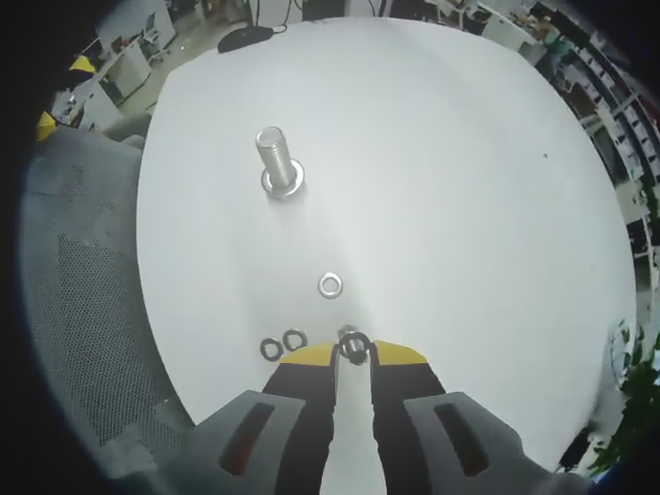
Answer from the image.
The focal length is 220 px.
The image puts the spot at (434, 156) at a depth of 196mm.
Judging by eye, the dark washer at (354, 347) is 115mm from the camera.
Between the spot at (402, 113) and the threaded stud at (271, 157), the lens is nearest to the threaded stud at (271, 157).
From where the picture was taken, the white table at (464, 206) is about 186mm away.
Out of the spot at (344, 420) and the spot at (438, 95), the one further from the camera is the spot at (438, 95).
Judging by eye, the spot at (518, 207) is 194mm from the camera.
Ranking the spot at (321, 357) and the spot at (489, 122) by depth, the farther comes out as the spot at (489, 122).
